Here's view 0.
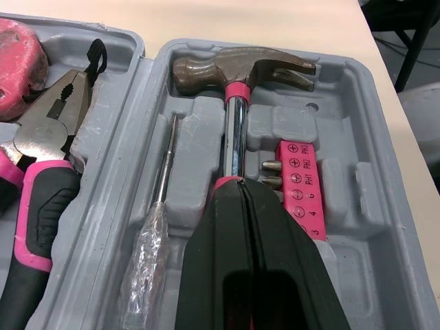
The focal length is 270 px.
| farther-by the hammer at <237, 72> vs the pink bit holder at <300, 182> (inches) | 1.1 |
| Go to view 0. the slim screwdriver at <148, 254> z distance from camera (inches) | 3.7 |
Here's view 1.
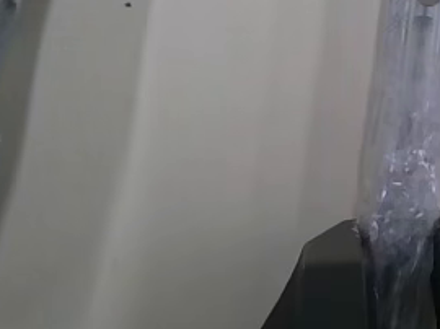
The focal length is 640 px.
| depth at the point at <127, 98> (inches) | 4.5 |
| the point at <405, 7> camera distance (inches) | 4.0 |
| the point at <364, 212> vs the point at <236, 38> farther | point at <236, 38> |
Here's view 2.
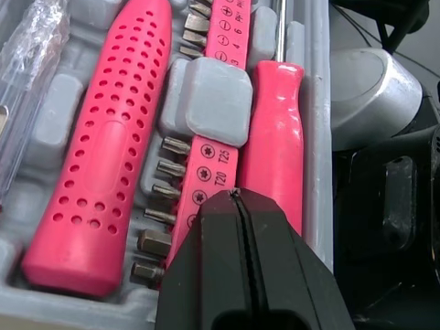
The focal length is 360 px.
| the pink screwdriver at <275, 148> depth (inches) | 4.4 |
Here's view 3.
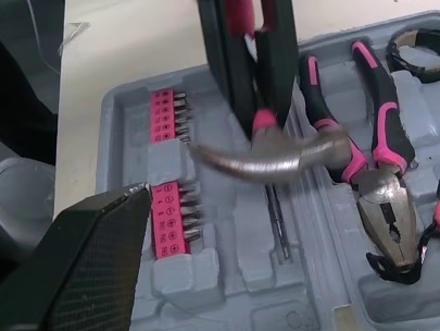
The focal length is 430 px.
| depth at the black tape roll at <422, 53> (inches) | 10.6 |
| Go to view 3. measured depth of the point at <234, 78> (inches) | 7.5 |
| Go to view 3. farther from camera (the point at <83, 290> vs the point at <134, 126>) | point at <134, 126> |
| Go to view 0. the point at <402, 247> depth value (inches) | 4.0 |
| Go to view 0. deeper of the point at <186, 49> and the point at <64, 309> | point at <186, 49> |
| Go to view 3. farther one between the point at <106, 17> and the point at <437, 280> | point at <106, 17> |
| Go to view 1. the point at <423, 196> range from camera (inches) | 3.6 |
